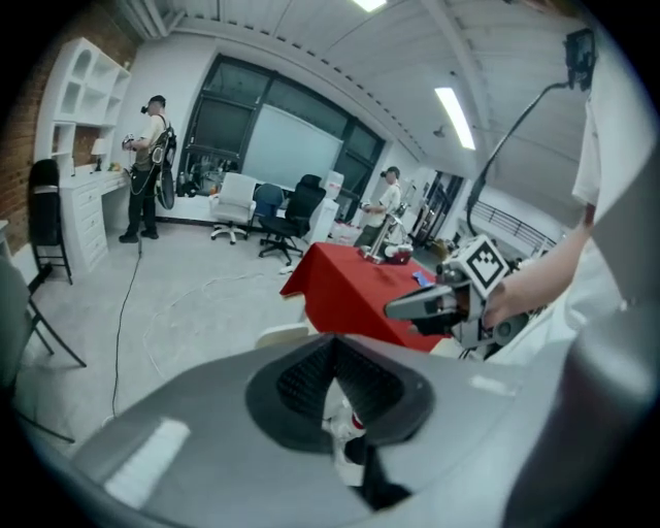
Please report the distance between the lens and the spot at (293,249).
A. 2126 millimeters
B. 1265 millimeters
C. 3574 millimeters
A. 2126 millimeters
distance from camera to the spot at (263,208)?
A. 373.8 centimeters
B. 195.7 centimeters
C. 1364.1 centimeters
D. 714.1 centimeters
B. 195.7 centimeters
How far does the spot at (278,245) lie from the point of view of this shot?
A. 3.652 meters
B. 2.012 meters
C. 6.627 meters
B. 2.012 meters
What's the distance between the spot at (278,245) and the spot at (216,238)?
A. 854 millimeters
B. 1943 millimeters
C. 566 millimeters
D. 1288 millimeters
A. 854 millimeters
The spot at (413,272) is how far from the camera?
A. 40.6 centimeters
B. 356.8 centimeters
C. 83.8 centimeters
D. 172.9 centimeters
C. 83.8 centimeters
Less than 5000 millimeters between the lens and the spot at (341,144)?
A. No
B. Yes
B. Yes
